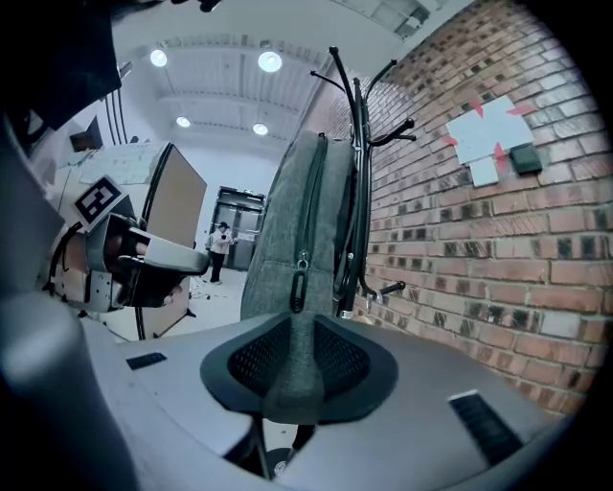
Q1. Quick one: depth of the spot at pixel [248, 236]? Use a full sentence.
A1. Along the camera's viewing axis, the spot at pixel [248, 236] is 16.4 feet out.

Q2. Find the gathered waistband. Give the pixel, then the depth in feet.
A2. I don't see the gathered waistband anywhere in the frame.

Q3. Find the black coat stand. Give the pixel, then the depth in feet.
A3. [356, 144], 1.0 feet

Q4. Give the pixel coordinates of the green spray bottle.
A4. I don't see the green spray bottle anywhere in the frame.

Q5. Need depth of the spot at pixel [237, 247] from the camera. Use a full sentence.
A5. Looking through the camera, the spot at pixel [237, 247] is about 16.0 feet away.

